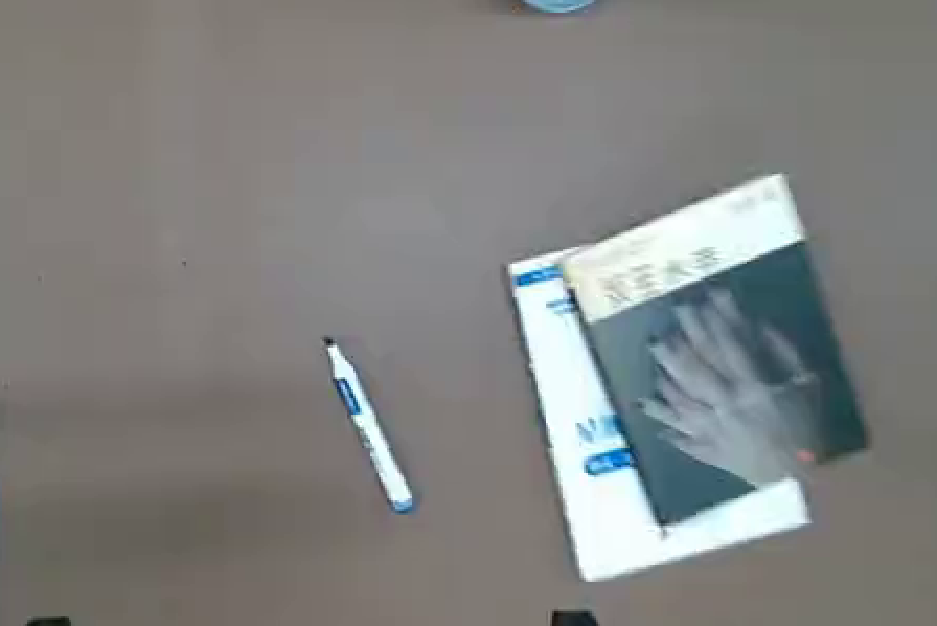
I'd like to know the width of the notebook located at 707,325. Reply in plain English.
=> Looks like 16.3 cm.
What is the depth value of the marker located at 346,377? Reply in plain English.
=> Depth: 58.1 cm.
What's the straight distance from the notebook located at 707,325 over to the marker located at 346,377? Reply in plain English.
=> That's roughly 25.8 cm.
